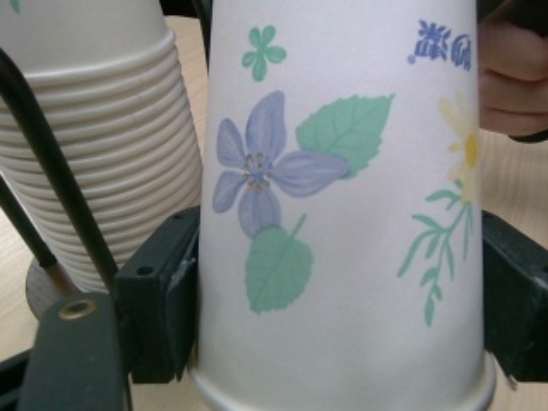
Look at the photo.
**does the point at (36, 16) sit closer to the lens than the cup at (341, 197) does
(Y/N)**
N.

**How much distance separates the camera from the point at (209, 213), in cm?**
Its depth is about 6.5cm.

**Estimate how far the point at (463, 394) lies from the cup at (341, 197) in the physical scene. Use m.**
Somewhere around 0.037m.

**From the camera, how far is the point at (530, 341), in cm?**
Close to 5.9cm.

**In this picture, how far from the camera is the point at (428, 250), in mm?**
It's 53mm away.

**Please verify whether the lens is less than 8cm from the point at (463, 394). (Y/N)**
Y.

